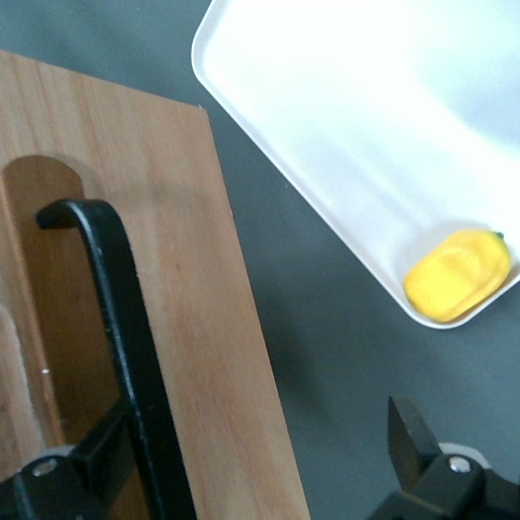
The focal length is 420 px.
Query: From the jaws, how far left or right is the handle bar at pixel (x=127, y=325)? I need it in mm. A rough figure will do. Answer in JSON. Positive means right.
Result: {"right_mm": -38}
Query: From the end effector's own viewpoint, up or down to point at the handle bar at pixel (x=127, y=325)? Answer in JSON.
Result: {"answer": "up"}
